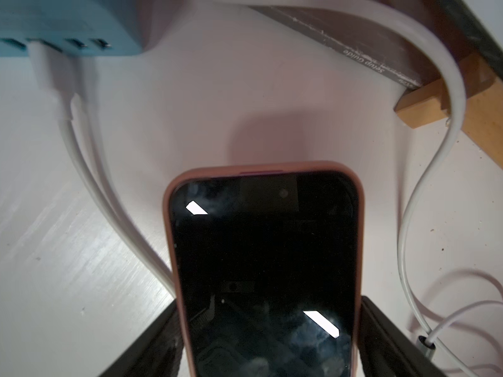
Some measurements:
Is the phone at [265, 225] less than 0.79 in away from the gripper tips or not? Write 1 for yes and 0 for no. 0
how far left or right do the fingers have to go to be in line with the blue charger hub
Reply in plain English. Taken left-right from the claw, the blue charger hub is located 2.8 in to the left.
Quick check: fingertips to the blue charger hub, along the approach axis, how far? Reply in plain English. The forward distance from the fingertips along the gripper's axis to the blue charger hub is 1.4 in.
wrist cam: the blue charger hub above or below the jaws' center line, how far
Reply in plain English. To bring the jaws onto the blue charger hub vertically in the wrist view, the gripper should travel 4.0 in up.
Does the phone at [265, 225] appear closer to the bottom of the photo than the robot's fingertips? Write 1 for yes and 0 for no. 0.
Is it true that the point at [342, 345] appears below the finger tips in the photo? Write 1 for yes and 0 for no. 1.
